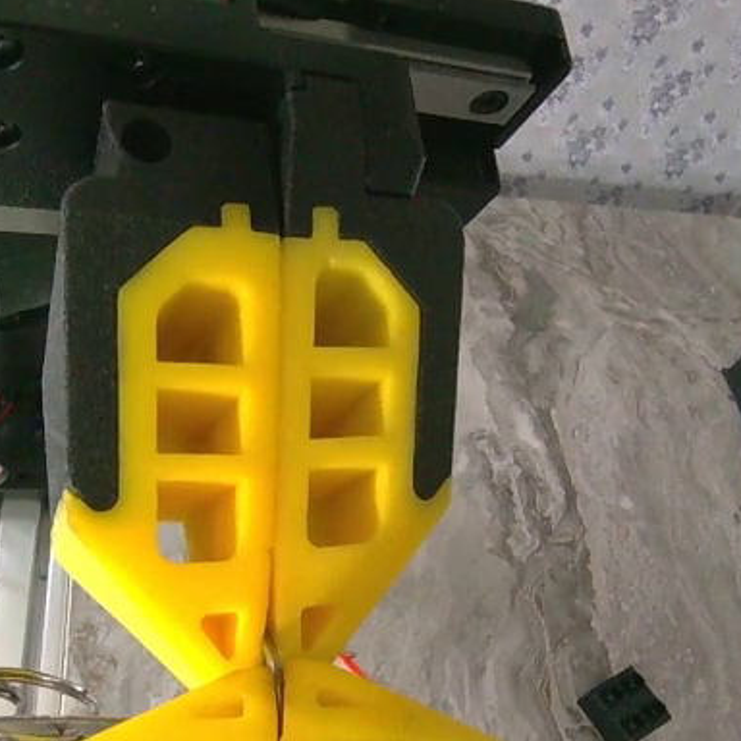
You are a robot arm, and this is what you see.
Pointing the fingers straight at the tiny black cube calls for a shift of 187 millimetres to the right and 236 millimetres down.
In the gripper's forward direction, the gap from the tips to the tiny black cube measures 221 millimetres.
